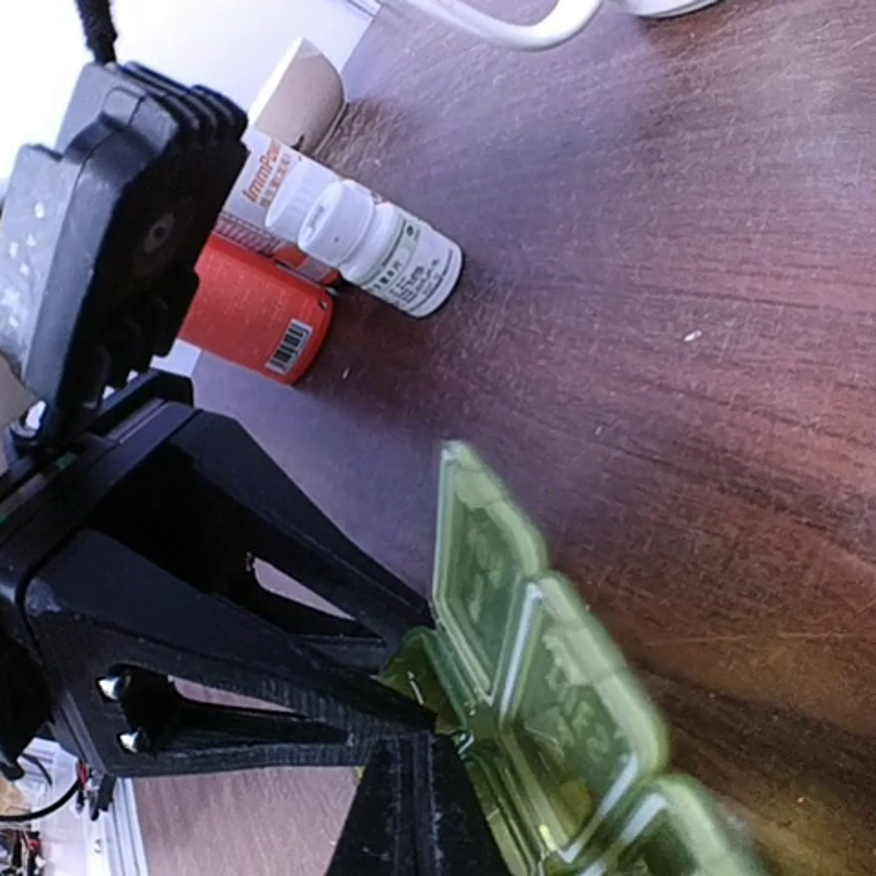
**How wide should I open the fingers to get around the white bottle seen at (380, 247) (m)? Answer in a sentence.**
The white bottle seen at (380, 247) measures 0.028 m across.

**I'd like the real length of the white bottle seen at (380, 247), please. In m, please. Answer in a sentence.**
Taking its longest dimension, the white bottle seen at (380, 247) measures about 0.054 m.

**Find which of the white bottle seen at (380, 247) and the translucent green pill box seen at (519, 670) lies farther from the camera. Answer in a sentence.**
Comparing the translucent green pill box seen at (519, 670) and the white bottle seen at (380, 247), the more distant object is the white bottle.

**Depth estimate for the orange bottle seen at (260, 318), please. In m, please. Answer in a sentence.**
The estimated depth of the orange bottle seen at (260, 318) from the camera is 0.272 m.

